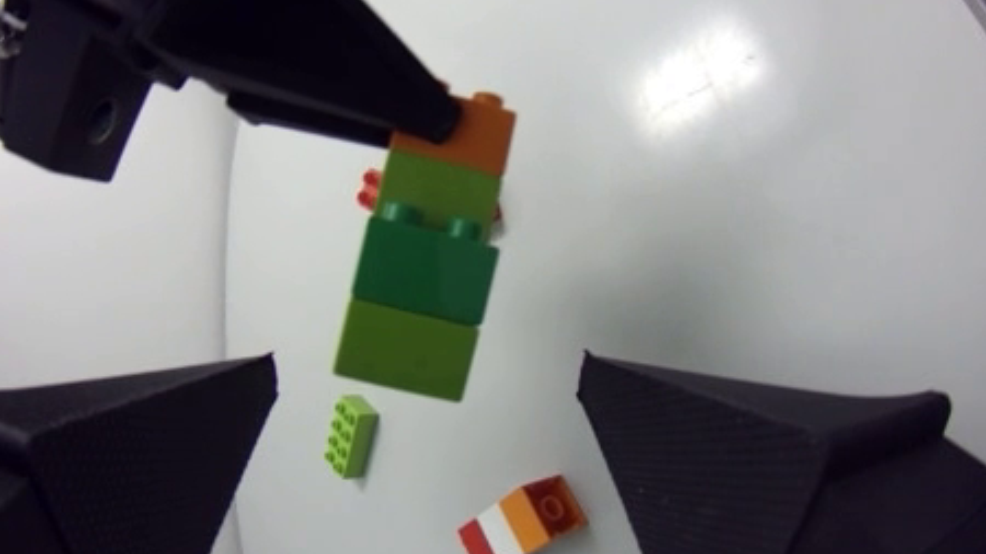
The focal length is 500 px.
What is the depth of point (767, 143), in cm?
16.9
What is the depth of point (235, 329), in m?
0.690
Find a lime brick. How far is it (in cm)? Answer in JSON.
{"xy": [406, 351], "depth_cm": 11.2}
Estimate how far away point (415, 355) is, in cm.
11.2
